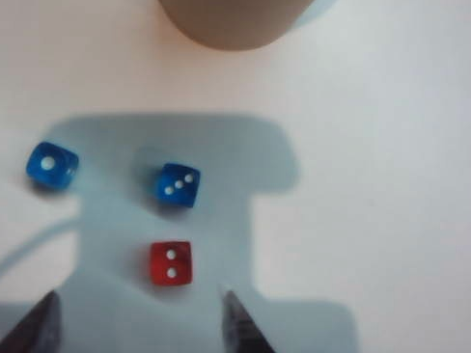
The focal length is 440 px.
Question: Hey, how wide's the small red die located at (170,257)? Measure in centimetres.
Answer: 1.2cm

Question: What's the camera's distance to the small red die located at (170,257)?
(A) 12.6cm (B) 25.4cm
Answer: (A)

